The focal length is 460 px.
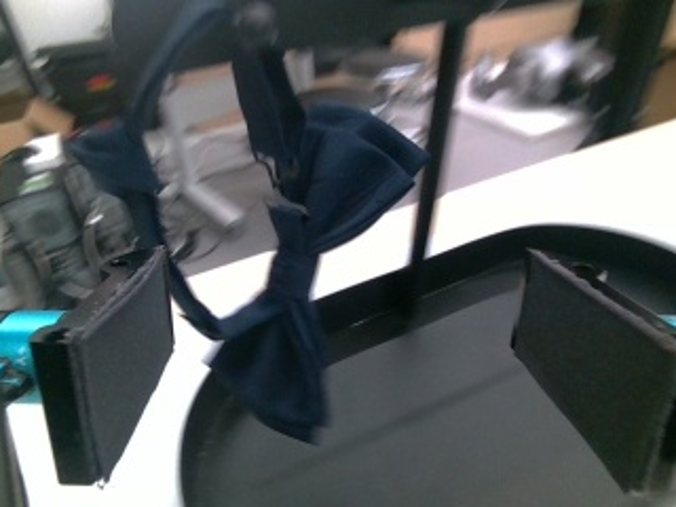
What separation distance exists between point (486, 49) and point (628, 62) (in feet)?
6.455

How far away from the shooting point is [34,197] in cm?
115.3

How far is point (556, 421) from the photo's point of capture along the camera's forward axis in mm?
227

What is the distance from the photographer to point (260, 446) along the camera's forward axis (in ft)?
0.719

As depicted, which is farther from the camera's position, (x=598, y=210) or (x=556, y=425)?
(x=598, y=210)

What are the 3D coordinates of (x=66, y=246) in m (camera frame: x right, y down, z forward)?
(-0.781, -0.021, 1.253)

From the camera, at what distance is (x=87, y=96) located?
2302 millimetres

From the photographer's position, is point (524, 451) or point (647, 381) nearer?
point (647, 381)

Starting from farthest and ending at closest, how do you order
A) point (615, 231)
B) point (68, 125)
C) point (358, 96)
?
point (68, 125) > point (358, 96) > point (615, 231)

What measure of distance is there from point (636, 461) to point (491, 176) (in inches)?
77.96

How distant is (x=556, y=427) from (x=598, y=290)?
0.171 metres

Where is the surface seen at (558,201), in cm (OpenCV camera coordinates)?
(19.6, -4.6, 42.6)

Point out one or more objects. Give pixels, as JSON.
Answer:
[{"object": "navy bow tie", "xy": [305, 265]}]

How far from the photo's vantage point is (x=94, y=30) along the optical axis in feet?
7.941

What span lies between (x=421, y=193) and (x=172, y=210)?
1699 millimetres

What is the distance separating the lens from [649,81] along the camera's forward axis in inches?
49.75

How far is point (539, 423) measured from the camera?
0.226 meters

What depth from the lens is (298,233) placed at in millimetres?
146
